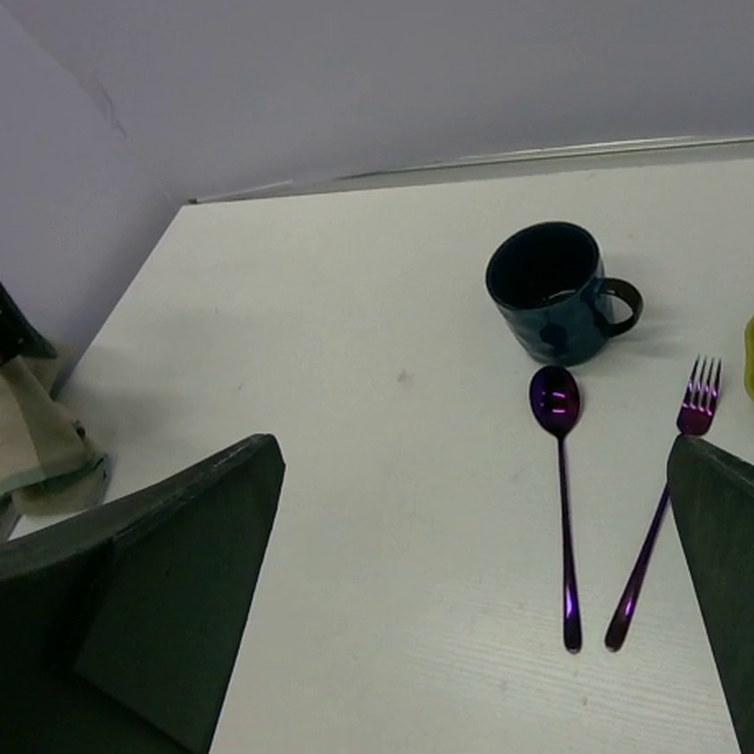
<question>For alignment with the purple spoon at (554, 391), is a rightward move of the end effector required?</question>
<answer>yes</answer>
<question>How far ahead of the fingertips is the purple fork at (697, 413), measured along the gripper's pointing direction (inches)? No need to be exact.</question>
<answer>Estimated 8 in.</answer>
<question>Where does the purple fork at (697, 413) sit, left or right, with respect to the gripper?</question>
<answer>Right.</answer>
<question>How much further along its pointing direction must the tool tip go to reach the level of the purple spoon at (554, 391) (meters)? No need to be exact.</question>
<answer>Close to 0.23 m.</answer>
